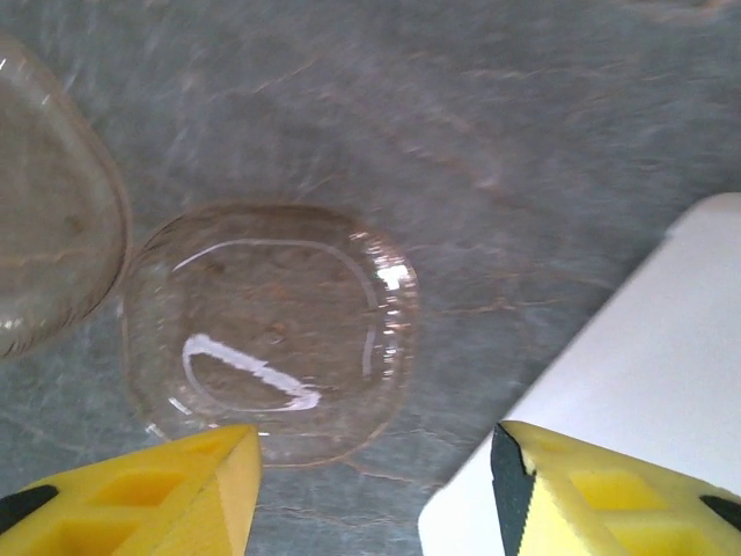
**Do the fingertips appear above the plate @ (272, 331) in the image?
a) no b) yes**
a)

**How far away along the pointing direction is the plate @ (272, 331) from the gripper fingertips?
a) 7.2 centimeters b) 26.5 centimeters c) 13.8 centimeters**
c)

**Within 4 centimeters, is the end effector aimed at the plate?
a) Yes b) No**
b)

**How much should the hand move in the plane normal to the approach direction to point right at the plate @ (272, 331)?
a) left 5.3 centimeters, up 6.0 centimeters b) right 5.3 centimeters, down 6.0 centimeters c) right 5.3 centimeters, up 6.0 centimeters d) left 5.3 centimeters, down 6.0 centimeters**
d)

